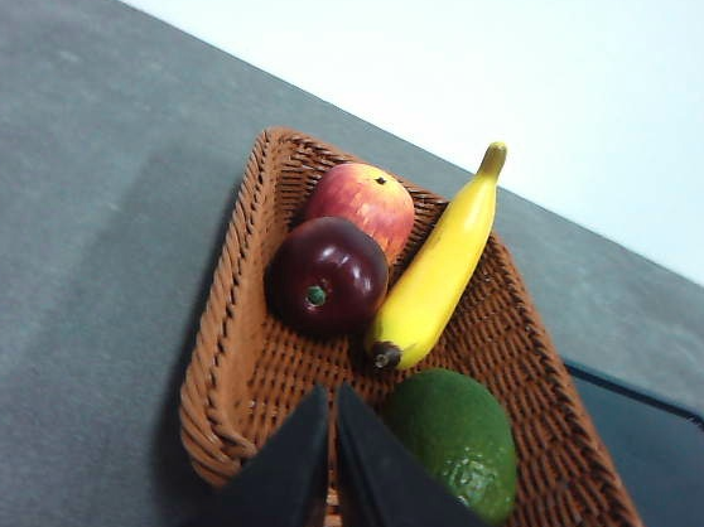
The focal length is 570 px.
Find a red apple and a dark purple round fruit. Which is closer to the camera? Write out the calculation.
Red apple: pixel (363, 204), depth: about 34.3 cm
Dark purple round fruit: pixel (326, 277), depth: about 29.3 cm
Compare the depths: 29.3 < 34.3
Closer to the camera: dark purple round fruit
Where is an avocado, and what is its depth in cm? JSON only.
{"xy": [461, 440], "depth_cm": 23.4}
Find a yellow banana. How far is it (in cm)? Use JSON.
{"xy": [439, 270], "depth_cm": 35.3}
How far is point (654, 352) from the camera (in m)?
0.572
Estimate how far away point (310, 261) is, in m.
0.293
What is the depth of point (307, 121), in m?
0.623
